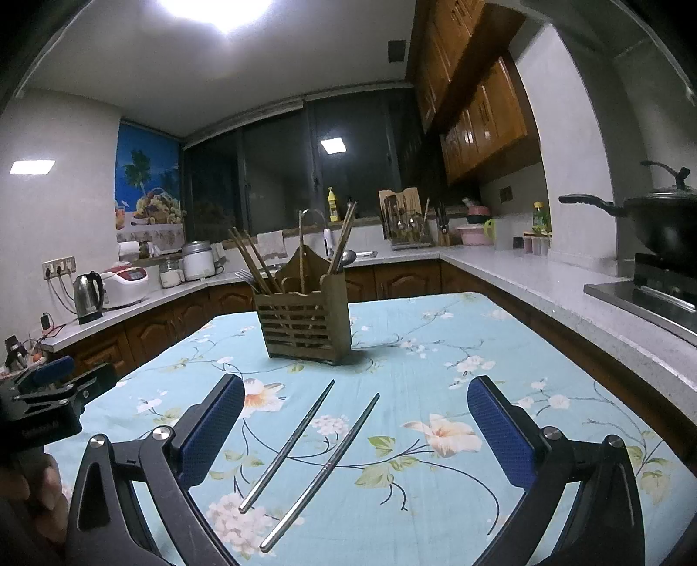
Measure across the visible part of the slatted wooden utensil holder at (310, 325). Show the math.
Actual span ≈ 18.2 cm
Edges: (295, 254), (307, 359)
Span in the image = √((307 - 295)² + (359 - 254)²) = 106 px
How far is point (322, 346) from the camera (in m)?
0.408
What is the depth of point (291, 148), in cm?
199.1
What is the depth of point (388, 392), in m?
0.310
